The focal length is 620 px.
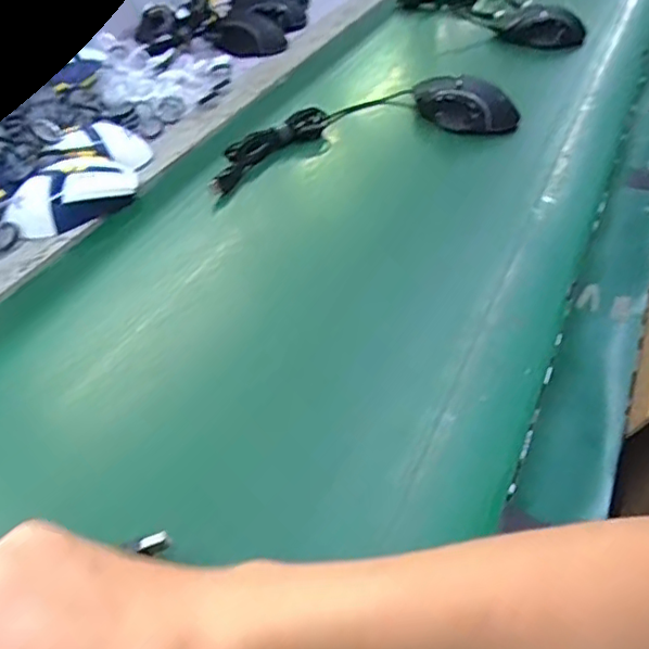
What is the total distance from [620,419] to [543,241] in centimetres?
16.9

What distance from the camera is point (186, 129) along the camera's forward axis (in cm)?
66.7

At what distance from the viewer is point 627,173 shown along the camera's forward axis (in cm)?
59.2

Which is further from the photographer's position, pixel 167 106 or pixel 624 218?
pixel 167 106

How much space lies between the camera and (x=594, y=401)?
1.290ft

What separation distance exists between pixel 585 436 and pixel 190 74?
0.610 meters

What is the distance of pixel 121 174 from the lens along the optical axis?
570 mm

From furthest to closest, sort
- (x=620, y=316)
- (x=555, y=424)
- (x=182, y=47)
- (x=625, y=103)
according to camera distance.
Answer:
1. (x=182, y=47)
2. (x=625, y=103)
3. (x=620, y=316)
4. (x=555, y=424)

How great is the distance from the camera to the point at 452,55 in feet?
3.082

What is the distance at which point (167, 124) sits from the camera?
0.670 metres

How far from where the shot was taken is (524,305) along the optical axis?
450 mm

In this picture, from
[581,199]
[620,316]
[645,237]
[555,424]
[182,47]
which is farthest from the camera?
[182,47]

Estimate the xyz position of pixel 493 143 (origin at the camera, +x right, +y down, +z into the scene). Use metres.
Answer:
(0.169, -0.181, 0.619)

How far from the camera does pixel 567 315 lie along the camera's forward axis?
448 mm

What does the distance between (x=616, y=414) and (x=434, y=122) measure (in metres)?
0.385

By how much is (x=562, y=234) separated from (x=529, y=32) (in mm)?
407

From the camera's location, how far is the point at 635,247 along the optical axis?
0.494 m

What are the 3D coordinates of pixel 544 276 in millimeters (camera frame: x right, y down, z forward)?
(166, -36, 467)

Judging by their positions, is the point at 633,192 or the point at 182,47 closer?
the point at 633,192

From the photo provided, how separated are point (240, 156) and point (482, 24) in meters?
0.444

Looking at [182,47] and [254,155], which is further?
[182,47]

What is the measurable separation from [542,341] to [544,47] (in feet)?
1.669

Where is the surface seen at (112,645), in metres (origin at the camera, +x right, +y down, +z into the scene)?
(-0.070, 0.106, 0.204)
